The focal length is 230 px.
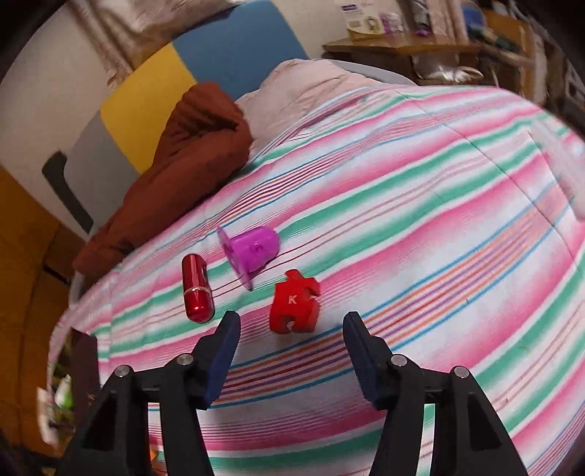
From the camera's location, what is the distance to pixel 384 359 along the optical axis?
76mm

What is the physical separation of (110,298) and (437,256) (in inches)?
17.88

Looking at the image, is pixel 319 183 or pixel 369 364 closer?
pixel 369 364

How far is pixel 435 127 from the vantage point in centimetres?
19.6

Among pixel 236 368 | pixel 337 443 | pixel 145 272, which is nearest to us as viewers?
pixel 337 443

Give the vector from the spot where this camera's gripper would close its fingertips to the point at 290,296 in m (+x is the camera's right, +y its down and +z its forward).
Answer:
(-0.001, -0.008, 0.029)

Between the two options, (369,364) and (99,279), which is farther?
(99,279)

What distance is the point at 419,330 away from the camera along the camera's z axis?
0.122 metres

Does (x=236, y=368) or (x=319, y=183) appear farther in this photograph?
(x=319, y=183)

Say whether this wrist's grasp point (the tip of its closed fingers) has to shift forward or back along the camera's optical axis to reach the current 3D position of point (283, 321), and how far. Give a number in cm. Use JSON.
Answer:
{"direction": "forward", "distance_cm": 2.4}

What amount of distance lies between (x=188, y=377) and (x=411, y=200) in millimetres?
197

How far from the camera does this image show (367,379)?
0.074 meters

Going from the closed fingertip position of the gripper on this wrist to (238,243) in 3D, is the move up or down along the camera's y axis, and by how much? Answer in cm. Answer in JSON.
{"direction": "up", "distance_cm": 4.6}

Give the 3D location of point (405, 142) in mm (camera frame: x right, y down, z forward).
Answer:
(126, -126, 202)

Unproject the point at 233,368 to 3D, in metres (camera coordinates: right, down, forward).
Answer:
(-0.046, 0.089, 0.159)

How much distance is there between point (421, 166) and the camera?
18.1cm

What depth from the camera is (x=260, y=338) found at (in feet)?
0.540

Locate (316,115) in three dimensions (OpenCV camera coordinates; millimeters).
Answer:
(41, -220, 301)

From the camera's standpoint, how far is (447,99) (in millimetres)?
215

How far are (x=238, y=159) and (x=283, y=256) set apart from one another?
0.139 m

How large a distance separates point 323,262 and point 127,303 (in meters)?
0.279

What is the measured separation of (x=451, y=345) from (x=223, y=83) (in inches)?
32.82

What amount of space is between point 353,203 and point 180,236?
0.220 metres

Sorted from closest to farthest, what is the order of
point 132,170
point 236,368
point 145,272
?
point 236,368
point 145,272
point 132,170

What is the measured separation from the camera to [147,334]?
0.212 m

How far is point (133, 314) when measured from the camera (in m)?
0.239

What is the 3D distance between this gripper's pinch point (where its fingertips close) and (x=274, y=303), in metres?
0.033
